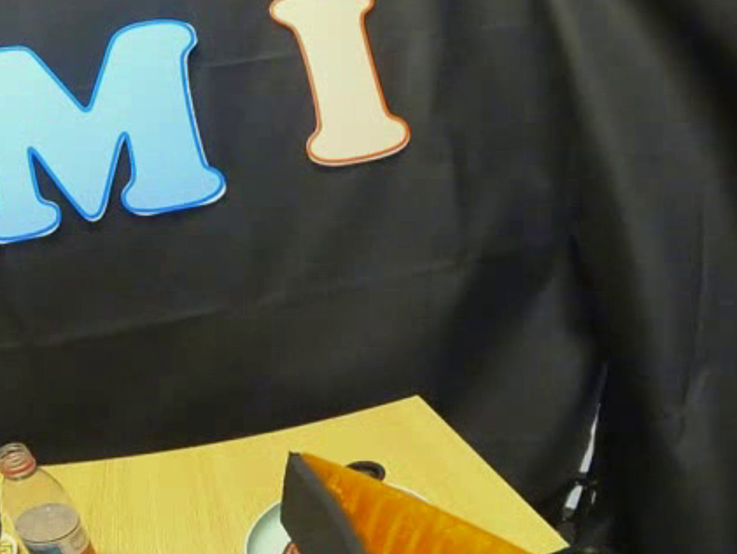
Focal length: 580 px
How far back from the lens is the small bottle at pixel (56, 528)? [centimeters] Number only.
38.1
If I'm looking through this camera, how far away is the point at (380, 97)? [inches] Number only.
32.1
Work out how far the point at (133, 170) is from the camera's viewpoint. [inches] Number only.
27.0
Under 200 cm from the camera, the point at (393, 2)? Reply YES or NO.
YES
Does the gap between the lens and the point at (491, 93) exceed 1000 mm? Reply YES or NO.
NO
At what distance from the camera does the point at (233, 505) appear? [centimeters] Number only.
58.7
